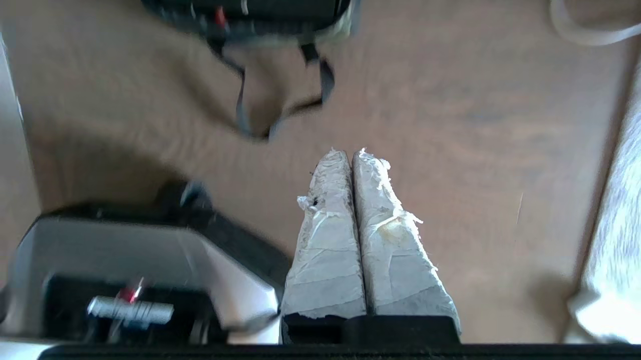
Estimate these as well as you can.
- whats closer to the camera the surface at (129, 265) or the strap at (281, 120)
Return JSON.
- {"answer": "surface at (129, 265)"}
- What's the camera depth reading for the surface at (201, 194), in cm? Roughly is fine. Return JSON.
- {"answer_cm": 66}
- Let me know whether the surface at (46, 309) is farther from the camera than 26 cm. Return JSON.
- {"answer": true}
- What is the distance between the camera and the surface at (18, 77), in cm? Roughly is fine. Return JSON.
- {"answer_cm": 67}
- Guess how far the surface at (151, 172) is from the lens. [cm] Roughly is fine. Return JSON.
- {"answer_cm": 70}
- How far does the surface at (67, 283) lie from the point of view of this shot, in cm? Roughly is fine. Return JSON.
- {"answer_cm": 49}
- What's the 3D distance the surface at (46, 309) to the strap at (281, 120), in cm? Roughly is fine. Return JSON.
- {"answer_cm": 51}
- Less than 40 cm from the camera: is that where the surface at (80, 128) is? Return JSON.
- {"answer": false}
